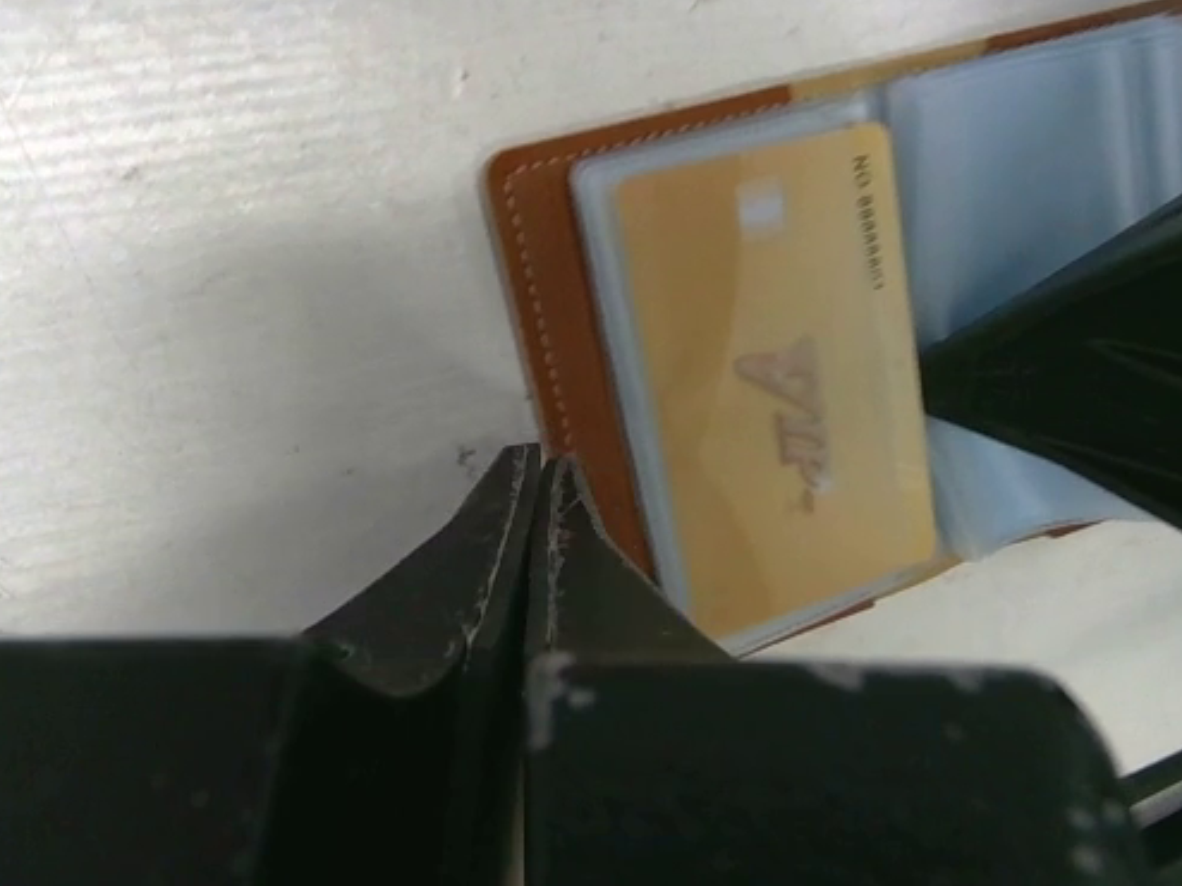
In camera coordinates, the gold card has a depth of 6.5 inches.
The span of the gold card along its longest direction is 3.4 inches.
